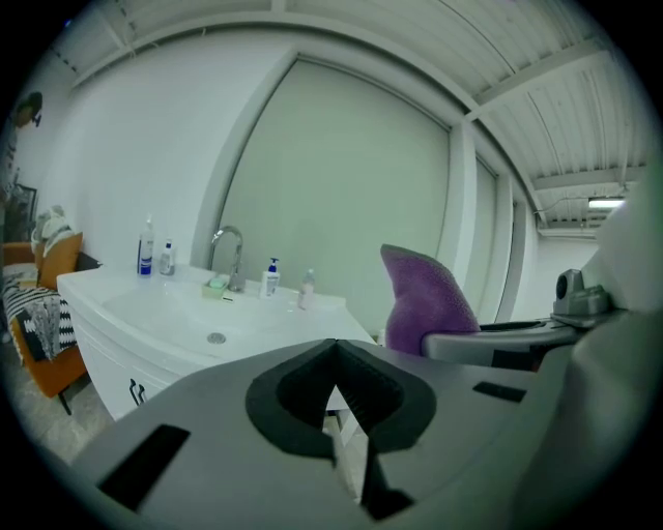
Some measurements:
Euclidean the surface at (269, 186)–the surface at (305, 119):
19.8 inches
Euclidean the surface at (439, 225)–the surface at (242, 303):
55.0 inches
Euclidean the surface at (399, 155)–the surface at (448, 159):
23.3 inches
